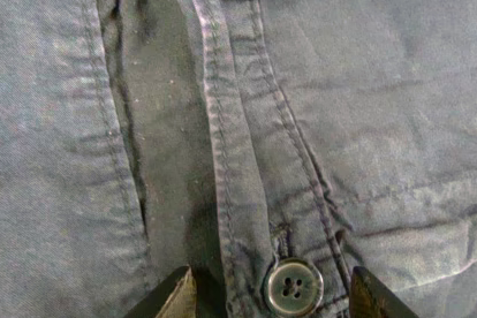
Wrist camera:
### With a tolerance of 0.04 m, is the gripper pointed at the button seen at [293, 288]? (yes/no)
Yes.

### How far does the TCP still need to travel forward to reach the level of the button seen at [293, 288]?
0.011 m.

